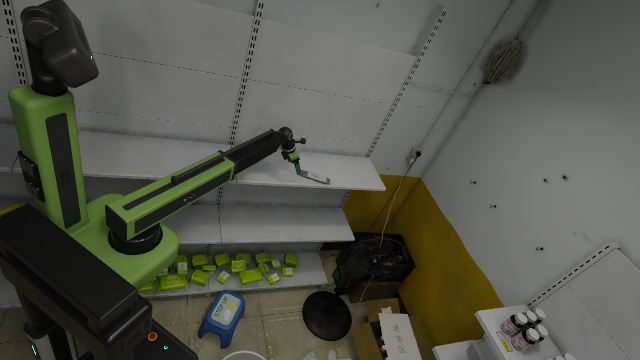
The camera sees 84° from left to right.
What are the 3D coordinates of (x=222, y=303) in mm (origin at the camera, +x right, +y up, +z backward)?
(-639, -810, -2319)

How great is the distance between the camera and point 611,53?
165.9 cm

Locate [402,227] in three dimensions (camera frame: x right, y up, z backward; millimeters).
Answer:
(698, -402, -2993)

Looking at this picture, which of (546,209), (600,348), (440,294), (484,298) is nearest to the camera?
(600,348)

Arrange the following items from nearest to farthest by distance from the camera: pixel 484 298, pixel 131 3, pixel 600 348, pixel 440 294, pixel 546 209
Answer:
pixel 131 3 → pixel 600 348 → pixel 546 209 → pixel 484 298 → pixel 440 294

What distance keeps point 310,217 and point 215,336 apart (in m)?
1.01

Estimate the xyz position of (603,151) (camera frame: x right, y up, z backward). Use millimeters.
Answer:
(1336, 134, -1667)

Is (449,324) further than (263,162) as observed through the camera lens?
Yes

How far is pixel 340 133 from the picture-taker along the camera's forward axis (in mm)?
2160

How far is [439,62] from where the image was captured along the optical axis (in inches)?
82.99

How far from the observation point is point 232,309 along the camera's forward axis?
2311 millimetres

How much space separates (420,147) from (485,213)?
649 mm

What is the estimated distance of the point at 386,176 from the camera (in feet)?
8.92

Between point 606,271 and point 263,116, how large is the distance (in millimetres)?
1795

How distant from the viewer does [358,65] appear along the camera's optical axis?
1864 mm

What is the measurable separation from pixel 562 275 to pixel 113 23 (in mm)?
2382

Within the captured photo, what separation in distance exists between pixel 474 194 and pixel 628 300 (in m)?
0.97

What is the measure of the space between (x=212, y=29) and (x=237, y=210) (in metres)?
1.16

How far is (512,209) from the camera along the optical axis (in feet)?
6.81

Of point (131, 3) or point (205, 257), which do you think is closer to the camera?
point (131, 3)

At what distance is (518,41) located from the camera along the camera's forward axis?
6.693 ft

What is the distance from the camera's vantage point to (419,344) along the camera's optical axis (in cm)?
254.7

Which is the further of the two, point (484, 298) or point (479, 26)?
point (484, 298)
